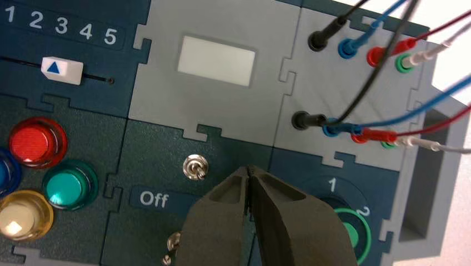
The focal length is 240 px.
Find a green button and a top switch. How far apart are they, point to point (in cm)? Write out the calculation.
Green button: at (69, 185), depth ≈ 14.5 cm
Top switch: at (196, 167), depth ≈ 16.0 cm
Gap across the image ≈ 7.7 cm
Depth gap = 16.0 − 14.5 = 1.5 cm
Straight-line distance = √(gap across the image² + depth gap²) = √(7.7² + 1.5²) = 7.8 cm
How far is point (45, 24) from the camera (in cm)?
14.8
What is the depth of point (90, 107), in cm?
15.3
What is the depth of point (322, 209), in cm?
8.1
